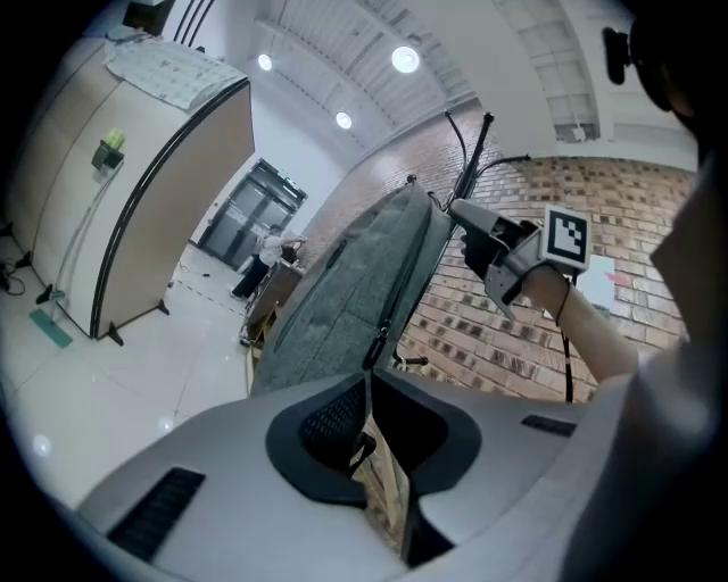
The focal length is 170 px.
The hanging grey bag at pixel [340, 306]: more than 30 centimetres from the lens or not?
No
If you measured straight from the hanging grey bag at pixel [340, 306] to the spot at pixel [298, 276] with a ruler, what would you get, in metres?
Estimated: 1.609 metres.
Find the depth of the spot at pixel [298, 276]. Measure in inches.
Close to 64.3 inches.
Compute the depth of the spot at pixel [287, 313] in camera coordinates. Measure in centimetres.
Close to 21.2 centimetres.
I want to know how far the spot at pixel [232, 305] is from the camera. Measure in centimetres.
229.2 centimetres.
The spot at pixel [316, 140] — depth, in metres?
It's about 3.774 metres away.
